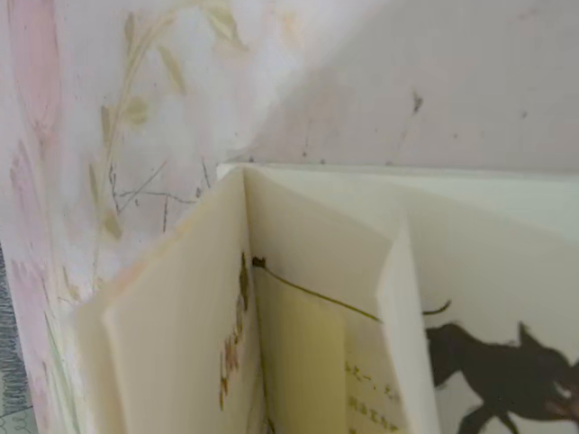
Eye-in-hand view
| larger camera distance the surface at (529, 402) or the surface at (219, 26) | the surface at (219, 26) |
| nearer the camera, the surface at (470, 202) or the surface at (16, 395) | the surface at (470, 202) |
| distance from camera to the surface at (112, 15) | 29.1 cm |
